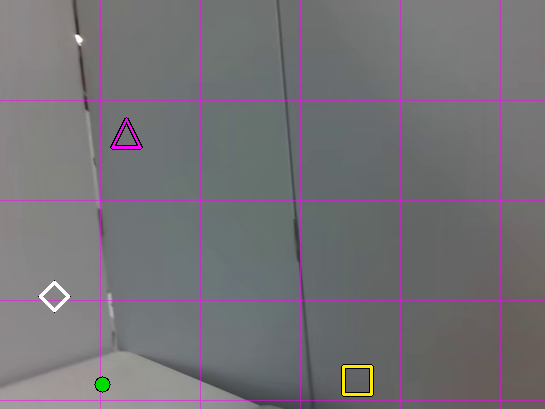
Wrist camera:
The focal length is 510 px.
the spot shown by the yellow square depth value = 52 cm
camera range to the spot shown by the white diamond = 79 cm
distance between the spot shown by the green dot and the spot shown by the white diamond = 18 cm
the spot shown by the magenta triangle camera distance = 75 cm
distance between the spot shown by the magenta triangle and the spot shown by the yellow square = 47 cm
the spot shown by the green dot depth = 69 cm
